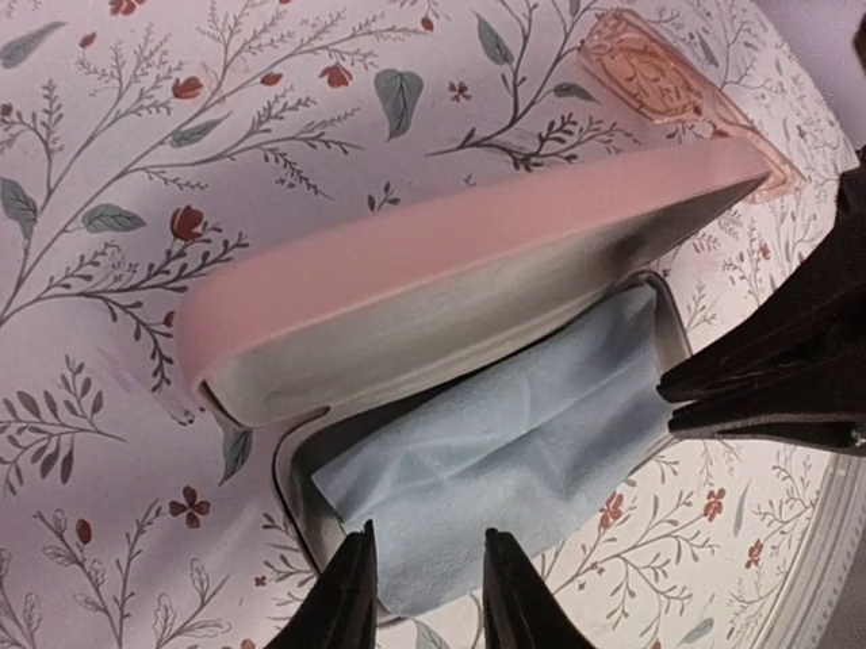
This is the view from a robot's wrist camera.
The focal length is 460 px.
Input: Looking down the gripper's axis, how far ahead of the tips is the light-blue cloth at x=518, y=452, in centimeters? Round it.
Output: About 5 cm.
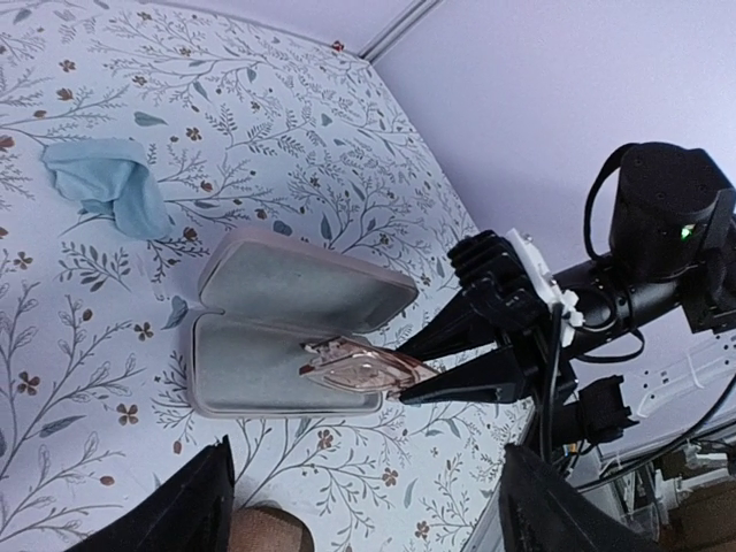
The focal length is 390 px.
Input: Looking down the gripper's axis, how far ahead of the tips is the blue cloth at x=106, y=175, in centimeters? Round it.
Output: About 17 cm.
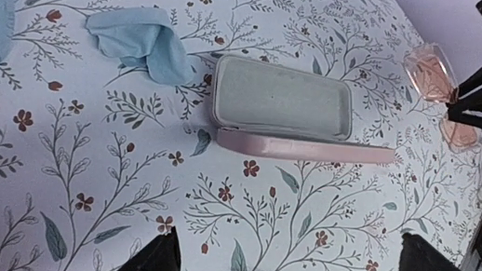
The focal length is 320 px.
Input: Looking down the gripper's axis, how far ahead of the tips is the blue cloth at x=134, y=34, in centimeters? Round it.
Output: About 19 cm.
